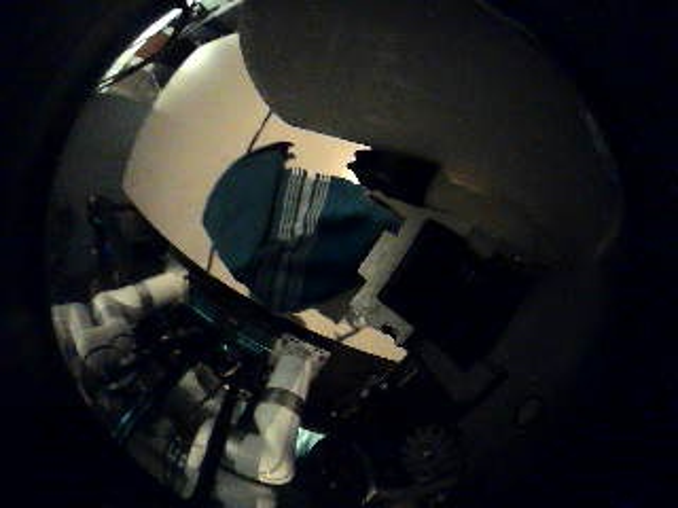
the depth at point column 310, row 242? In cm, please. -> 25.6 cm
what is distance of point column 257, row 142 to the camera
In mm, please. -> 276 mm
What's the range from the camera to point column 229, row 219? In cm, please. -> 21.1 cm
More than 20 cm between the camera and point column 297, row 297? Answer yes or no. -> yes
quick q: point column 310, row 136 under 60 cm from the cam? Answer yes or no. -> yes
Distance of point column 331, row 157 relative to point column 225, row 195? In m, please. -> 0.193 m
